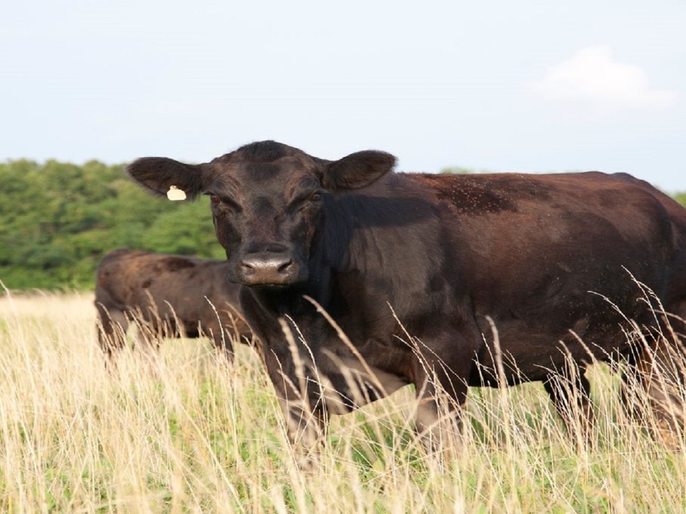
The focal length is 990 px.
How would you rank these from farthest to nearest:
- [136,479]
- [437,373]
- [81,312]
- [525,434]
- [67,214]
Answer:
1. [67,214]
2. [81,312]
3. [525,434]
4. [437,373]
5. [136,479]

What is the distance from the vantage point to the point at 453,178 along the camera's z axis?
22.3 feet

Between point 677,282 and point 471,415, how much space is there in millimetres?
1881

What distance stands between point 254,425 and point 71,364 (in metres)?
1.95

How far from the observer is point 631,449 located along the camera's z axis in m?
5.70

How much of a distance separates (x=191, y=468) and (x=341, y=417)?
79.0 inches

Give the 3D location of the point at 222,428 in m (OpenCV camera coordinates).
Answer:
(-0.85, 1.22, 6.97)

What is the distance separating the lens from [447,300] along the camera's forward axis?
5.83m

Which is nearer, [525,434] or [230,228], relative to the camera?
[230,228]

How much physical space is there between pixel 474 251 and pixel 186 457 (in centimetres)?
215

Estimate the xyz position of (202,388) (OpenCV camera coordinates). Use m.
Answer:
(-1.26, 1.19, 8.86)

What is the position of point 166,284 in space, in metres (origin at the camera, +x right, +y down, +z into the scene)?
(-2.73, 0.43, 15.19)

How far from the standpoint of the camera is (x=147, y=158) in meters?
6.02

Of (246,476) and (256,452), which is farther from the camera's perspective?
(256,452)

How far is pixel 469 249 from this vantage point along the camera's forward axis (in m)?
6.13

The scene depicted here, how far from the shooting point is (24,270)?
37.3 metres

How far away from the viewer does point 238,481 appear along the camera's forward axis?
539cm

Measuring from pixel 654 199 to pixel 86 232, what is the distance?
35508mm

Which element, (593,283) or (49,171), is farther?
(49,171)

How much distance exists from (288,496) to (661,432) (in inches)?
110

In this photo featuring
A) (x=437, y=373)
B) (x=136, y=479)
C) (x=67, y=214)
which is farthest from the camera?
(x=67, y=214)

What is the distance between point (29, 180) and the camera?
44980mm

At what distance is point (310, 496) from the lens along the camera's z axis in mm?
4688
